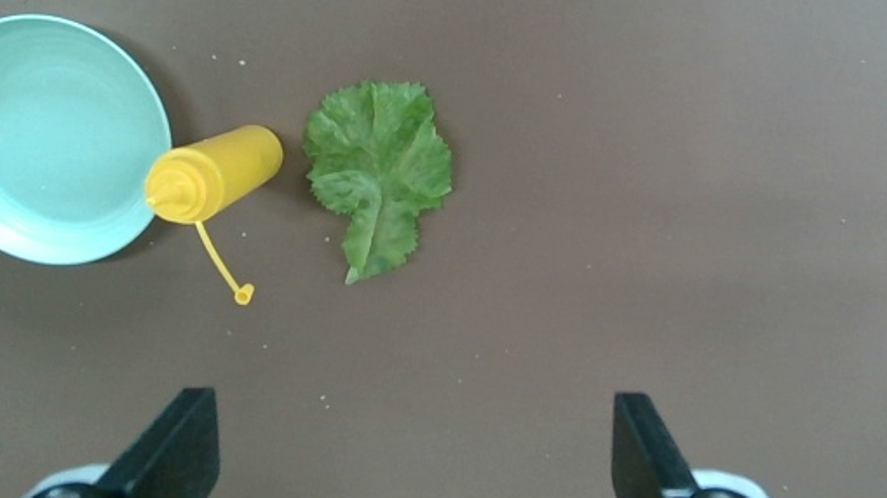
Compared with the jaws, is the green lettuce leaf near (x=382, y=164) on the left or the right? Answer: left
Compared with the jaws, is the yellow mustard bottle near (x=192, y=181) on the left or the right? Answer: left
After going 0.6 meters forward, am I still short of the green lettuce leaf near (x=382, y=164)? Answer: no
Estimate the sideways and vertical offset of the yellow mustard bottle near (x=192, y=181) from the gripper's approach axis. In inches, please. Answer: left 5.9, up 0.8
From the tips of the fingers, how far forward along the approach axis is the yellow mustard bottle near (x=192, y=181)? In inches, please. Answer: 9.5
